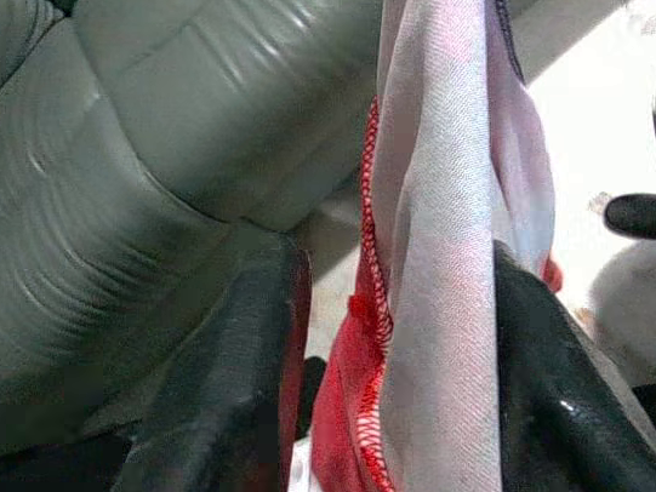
How far is point (x=109, y=186) away from point (x=295, y=124) in centimeters? Roughly is fine. Answer in JSON.

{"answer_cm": 23}

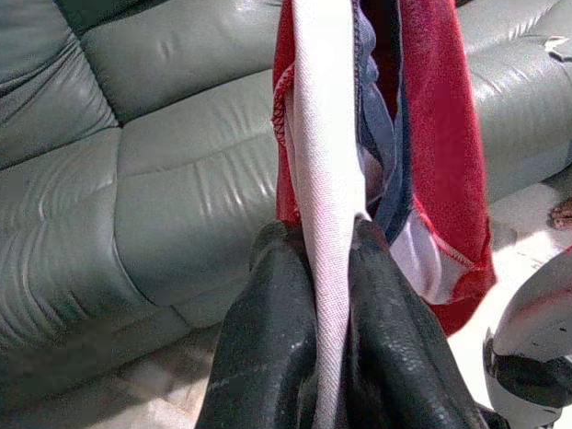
How far is point (x=135, y=294) away from point (x=567, y=342) in centimeters? Roughly is fine. Answer in JSON.

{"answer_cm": 57}

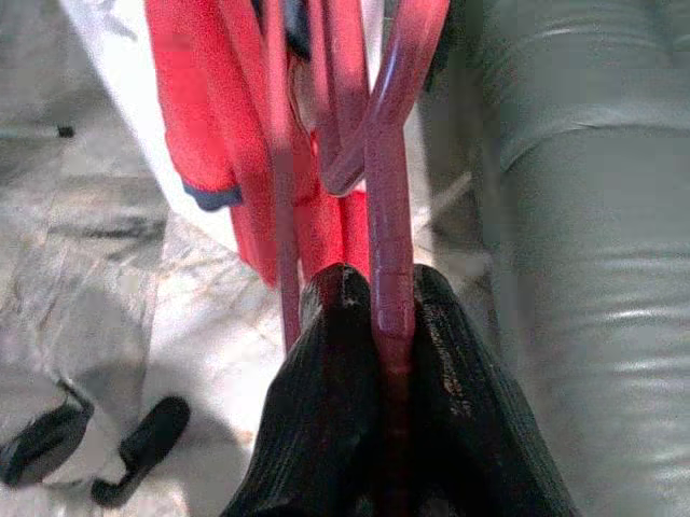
How far is point (x=77, y=401) away from point (x=181, y=368) in centimeters? Roughly is fine. Answer in JSON.

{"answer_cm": 30}

